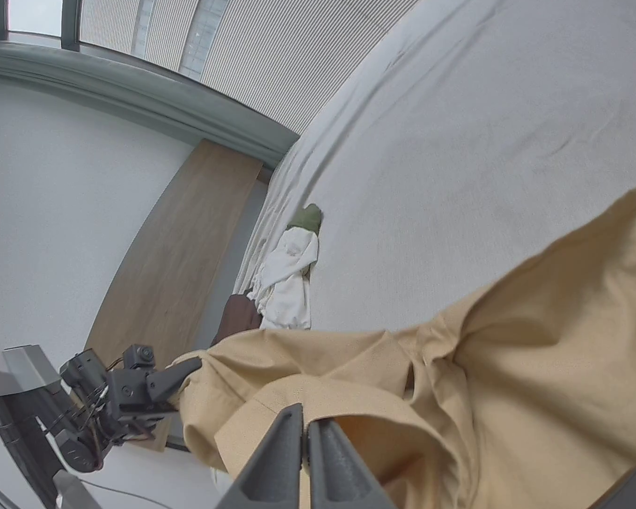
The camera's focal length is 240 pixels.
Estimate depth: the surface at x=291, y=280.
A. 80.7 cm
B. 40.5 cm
B.
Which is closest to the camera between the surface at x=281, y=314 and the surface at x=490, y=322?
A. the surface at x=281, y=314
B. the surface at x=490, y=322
B.
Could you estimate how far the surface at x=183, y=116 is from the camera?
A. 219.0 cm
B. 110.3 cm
B.
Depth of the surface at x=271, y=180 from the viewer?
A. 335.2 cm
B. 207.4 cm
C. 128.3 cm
C.
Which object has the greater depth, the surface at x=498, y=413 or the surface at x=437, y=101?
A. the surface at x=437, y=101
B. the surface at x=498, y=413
A.
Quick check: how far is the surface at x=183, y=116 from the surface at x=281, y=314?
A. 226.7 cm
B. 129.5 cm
B.
